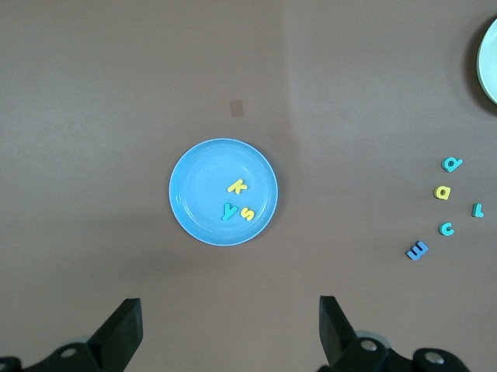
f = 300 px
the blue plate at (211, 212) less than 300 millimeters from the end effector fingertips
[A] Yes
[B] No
[B]

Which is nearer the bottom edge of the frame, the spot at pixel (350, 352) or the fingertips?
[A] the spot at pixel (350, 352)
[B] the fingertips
[A]

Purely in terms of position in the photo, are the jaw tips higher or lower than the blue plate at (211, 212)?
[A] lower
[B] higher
[A]

